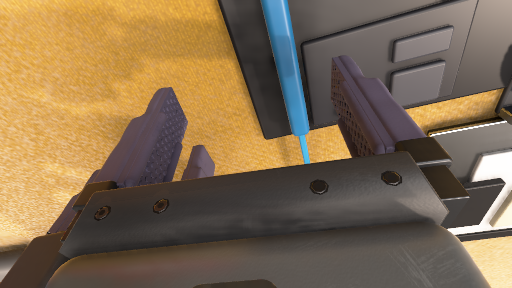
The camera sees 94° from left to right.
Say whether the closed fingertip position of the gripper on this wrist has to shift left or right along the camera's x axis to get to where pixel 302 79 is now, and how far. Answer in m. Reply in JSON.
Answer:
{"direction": "right", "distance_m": 0.041}

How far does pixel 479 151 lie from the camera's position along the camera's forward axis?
9.87 inches

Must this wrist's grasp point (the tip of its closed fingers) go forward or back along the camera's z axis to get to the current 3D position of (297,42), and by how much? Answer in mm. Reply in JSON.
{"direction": "forward", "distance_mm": 32}

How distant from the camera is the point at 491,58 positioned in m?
0.19

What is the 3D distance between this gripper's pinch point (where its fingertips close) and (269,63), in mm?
55

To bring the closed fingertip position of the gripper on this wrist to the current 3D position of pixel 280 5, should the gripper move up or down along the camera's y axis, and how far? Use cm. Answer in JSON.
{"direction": "up", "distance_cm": 5.1}

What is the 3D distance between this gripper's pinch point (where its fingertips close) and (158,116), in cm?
5.8

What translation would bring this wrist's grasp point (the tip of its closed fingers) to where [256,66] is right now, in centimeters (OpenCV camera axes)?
(0.2, -3.1, 4.4)

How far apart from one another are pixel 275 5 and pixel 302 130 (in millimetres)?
100

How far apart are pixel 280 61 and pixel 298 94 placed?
30 mm

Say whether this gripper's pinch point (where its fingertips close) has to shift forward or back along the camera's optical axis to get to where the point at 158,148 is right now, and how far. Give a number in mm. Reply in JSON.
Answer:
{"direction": "back", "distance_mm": 30}

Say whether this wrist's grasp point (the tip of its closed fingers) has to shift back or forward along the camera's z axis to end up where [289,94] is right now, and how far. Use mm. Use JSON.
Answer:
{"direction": "forward", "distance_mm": 34}

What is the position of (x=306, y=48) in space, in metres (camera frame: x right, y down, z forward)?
(0.038, -0.071, 0.179)

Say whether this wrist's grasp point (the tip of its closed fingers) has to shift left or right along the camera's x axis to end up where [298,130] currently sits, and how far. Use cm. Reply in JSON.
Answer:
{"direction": "right", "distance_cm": 3.9}

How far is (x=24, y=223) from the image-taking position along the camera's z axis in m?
0.36

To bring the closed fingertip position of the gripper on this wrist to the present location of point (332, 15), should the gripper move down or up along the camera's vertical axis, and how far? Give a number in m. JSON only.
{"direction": "up", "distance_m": 0.059}

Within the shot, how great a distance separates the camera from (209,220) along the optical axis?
0.198 ft

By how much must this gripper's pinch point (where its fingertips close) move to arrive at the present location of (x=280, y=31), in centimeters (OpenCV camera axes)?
(1.8, -4.0, 0.4)

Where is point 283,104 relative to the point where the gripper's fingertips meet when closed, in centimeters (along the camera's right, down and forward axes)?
(2.7, -0.4, 6.8)
